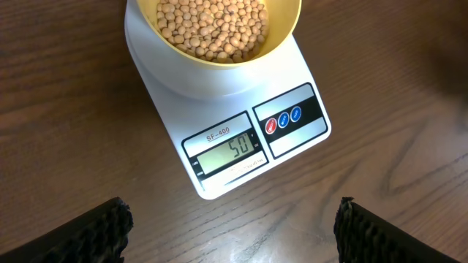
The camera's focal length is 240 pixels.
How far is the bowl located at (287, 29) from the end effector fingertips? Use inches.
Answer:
5.7 in
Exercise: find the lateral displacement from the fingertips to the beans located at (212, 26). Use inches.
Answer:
0.8 in left
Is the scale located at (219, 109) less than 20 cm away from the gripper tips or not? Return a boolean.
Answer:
true
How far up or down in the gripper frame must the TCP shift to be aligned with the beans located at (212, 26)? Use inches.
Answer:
2.5 in up
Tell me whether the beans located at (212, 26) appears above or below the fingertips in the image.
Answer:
above
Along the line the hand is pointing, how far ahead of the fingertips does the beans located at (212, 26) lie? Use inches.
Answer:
5.7 in
